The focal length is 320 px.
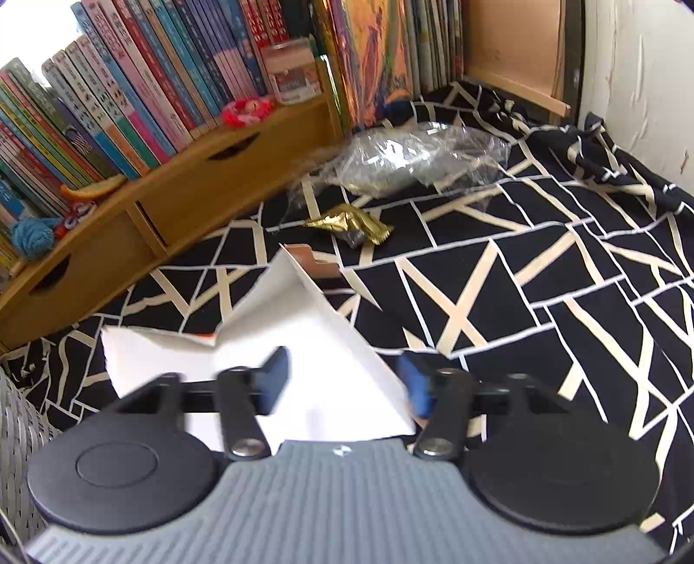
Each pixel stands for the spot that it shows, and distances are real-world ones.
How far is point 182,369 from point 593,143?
43.7 cm

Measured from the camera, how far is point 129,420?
0.056 metres

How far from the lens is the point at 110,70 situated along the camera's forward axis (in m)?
0.188

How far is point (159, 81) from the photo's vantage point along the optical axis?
235 millimetres

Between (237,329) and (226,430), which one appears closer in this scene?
(226,430)

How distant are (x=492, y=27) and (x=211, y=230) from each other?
16.43 inches

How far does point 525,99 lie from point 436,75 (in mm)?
119

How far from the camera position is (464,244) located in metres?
0.236

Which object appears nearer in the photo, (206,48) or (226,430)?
(226,430)

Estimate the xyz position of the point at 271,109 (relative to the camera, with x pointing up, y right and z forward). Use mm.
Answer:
(176, -75, 298)

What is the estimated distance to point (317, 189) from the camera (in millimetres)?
314

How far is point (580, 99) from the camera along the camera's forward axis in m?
0.269

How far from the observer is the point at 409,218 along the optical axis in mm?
269

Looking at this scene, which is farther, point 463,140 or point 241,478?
point 463,140

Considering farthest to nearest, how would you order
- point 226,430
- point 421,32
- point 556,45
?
point 421,32 → point 556,45 → point 226,430

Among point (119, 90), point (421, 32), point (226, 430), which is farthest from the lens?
point (421, 32)

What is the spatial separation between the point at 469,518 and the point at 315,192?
12.00 inches

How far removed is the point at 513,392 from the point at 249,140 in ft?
1.048

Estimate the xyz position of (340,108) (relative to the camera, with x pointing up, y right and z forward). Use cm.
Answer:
(19.1, -0.4, 32.9)

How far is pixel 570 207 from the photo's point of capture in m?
0.242

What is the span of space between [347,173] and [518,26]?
29.5 cm

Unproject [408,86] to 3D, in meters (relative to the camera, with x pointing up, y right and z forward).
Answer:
(0.234, 0.079, 0.340)

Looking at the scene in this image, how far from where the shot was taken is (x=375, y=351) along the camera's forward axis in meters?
0.193
